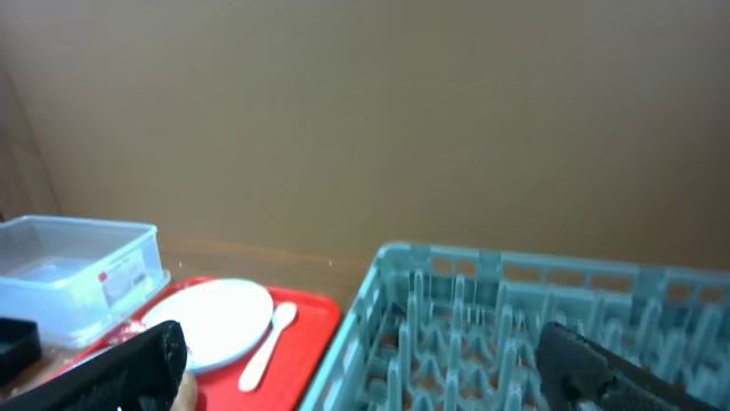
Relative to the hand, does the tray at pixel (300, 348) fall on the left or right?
Left
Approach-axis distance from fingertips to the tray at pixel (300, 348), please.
29.0 centimetres
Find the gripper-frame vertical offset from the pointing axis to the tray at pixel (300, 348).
Down: 30.2 centimetres
